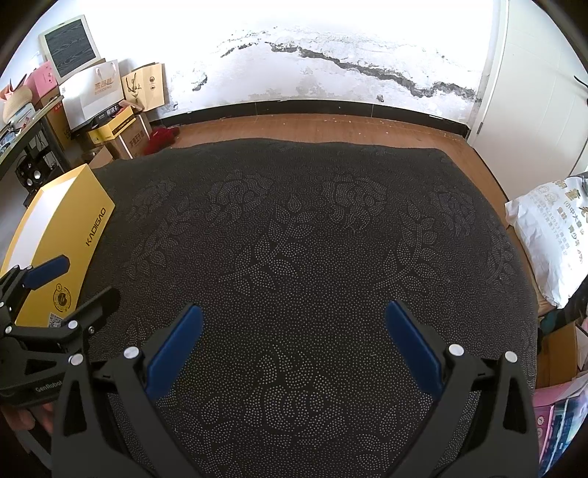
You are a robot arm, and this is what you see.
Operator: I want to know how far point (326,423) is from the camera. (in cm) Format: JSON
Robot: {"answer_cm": 14.8}
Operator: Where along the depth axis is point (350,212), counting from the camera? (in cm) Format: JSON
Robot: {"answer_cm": 27.6}
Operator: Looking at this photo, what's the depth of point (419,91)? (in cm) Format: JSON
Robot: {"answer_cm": 107.7}
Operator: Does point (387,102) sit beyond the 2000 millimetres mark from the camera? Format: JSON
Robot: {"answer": false}
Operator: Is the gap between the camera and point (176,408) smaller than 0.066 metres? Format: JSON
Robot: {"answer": false}
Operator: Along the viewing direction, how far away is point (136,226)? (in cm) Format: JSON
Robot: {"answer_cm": 28.3}
